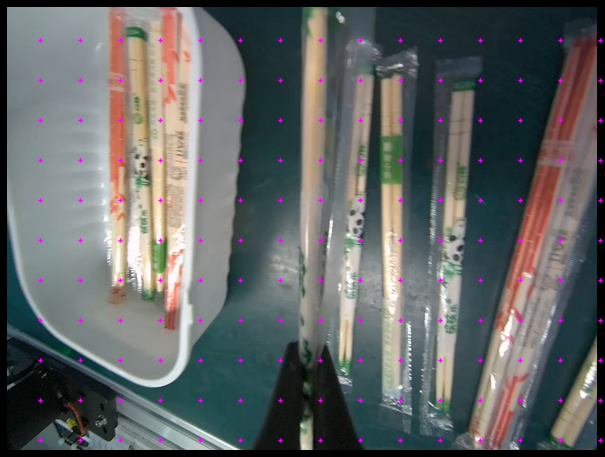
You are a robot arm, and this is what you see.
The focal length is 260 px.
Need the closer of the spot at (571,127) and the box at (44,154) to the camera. The spot at (571,127) is the nearer one.
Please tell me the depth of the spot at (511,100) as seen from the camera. 13.7 cm from the camera.
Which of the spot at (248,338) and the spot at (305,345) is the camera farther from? That's the spot at (248,338).
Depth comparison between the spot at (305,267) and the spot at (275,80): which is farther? The more distant is the spot at (275,80).
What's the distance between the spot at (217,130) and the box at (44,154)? Just about 15.3 cm.
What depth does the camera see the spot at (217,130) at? 14.9 cm from the camera.
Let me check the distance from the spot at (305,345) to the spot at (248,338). Close to 16.8 cm.
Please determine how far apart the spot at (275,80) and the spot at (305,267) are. They're about 13.9 cm apart.
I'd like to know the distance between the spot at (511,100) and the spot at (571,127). Somewhere around 2.9 cm.
